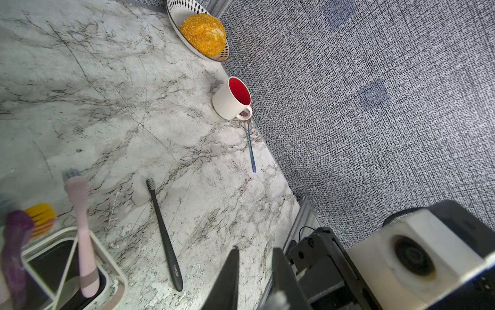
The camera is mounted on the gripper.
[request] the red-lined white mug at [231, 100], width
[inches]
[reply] Best guess: 4.5in.
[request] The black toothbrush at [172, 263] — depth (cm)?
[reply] Depth: 28.4cm.
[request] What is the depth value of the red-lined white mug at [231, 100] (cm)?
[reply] About 44.2cm from the camera.
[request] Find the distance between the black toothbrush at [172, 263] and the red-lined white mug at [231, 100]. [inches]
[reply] I get 13.6in.
